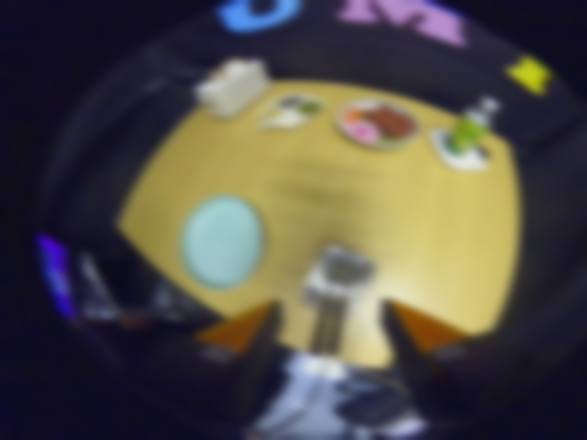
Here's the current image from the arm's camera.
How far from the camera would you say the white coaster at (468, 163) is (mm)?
About 311mm.
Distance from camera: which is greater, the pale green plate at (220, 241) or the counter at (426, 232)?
The pale green plate.
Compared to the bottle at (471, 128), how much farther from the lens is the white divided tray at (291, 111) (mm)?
About 246mm.
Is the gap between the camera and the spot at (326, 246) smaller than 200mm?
No.
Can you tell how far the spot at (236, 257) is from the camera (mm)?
About 380mm.
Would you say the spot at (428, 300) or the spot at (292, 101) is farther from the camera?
The spot at (292, 101).
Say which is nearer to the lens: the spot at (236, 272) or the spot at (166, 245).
The spot at (236, 272).
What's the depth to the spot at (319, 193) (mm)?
About 385mm.
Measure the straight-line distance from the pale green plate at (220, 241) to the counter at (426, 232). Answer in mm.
About 406mm.
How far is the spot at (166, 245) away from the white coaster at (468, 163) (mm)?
About 769mm.
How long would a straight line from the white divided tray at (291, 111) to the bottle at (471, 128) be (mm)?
About 439mm.
